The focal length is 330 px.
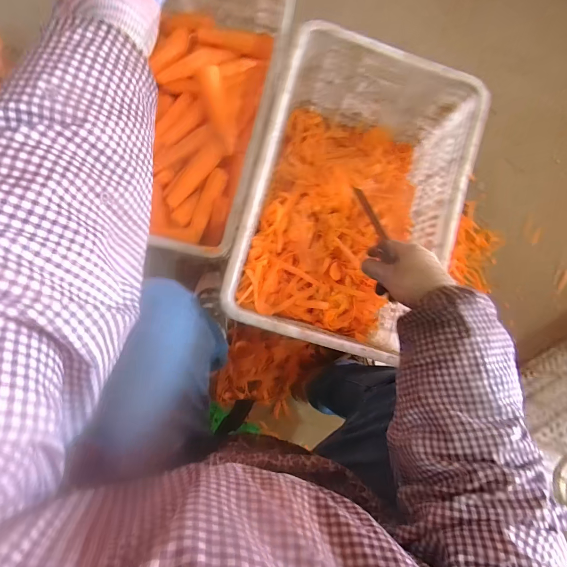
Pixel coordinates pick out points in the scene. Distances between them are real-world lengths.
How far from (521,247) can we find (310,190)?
58.3cm

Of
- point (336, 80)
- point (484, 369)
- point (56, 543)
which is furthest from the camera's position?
point (336, 80)

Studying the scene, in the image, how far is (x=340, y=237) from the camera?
67.9 centimetres

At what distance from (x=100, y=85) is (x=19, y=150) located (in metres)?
0.077

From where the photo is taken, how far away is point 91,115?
0.747ft

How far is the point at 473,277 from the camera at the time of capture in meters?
0.805

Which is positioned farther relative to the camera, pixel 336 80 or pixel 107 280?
pixel 336 80

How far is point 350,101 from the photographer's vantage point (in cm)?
66.1

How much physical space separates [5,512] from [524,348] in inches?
39.11

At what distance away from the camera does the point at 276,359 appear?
73.9cm

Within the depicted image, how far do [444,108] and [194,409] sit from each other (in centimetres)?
66.5

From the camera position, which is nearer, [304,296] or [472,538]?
[472,538]

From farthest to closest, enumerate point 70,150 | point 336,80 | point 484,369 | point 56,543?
point 336,80 → point 484,369 → point 70,150 → point 56,543

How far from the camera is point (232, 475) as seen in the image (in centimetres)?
21.9

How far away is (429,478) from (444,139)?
59.3 centimetres

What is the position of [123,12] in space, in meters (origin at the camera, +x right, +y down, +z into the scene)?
(-0.131, -0.221, 0.267)

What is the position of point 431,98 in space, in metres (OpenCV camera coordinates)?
(0.269, -0.338, 0.596)

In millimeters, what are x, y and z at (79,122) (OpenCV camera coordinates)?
(-139, -110, 223)

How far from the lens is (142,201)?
0.272 m

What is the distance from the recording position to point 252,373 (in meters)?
0.743

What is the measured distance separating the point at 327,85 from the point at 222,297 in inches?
18.48

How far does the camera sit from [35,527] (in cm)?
14.3
